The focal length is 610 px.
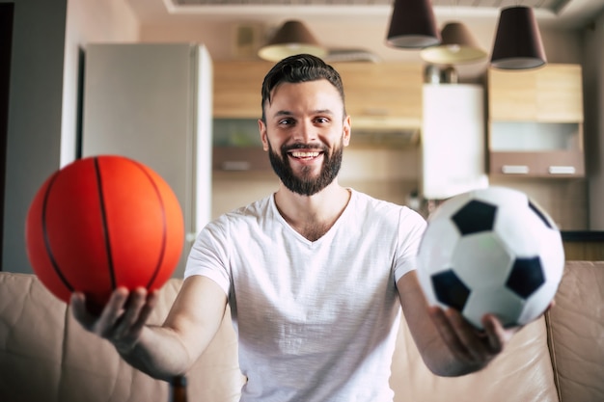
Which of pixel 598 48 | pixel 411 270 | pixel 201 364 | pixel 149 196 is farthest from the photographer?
pixel 598 48

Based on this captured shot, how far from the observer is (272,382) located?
4.66ft

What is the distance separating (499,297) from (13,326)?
1.35 meters

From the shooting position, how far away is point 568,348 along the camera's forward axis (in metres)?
1.74

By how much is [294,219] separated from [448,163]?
3958mm

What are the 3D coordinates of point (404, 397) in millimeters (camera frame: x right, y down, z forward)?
(284, 543, 1695)

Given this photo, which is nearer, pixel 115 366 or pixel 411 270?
pixel 411 270

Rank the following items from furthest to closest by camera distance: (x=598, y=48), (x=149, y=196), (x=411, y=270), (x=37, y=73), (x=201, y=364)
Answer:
(x=598, y=48), (x=37, y=73), (x=201, y=364), (x=411, y=270), (x=149, y=196)

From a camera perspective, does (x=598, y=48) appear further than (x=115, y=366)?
Yes

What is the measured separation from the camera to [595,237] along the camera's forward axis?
377 centimetres

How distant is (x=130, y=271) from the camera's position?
89cm

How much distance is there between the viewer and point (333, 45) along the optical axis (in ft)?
18.4

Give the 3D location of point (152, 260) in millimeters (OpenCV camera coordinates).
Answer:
(-222, 89, 916)

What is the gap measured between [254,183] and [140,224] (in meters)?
4.73

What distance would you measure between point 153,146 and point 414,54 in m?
2.68

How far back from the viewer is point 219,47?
5637 millimetres

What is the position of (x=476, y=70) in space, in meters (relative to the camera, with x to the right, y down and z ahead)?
(1.60, -1.19, 5.63)

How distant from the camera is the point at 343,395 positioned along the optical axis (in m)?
1.39

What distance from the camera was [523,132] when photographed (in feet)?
17.6

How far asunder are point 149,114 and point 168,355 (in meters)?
3.23

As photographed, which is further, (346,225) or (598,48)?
(598,48)

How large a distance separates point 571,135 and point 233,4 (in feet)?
10.3

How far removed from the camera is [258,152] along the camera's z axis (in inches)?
205
